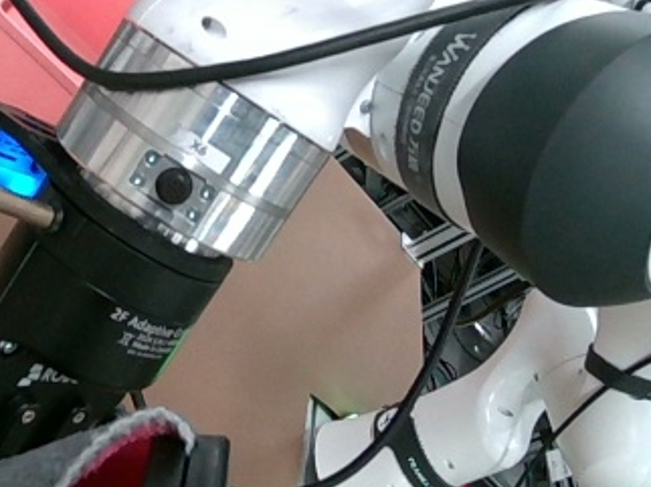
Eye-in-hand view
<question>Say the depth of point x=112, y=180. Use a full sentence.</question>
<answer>Relative to the camera, point x=112, y=180 sits at a depth of 30.1 cm.</answer>
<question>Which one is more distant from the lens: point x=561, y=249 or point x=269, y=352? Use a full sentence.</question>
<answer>Comparing how far point x=561, y=249 and point x=269, y=352 are from the camera, the farther is point x=269, y=352.</answer>
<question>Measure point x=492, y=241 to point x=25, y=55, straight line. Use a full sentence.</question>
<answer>A straight line from point x=492, y=241 to point x=25, y=55 would be 62.9 cm long.</answer>
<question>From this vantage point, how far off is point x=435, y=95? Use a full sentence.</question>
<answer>Point x=435, y=95 lies at roughly 32.2 cm from the camera.</answer>
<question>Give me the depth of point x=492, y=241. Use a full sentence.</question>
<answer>Point x=492, y=241 lies at roughly 32.5 cm from the camera.</answer>
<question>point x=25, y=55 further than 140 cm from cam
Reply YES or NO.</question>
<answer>NO.</answer>
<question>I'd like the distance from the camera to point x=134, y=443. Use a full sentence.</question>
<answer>Point x=134, y=443 appears at a camera distance of 16.7 cm.</answer>
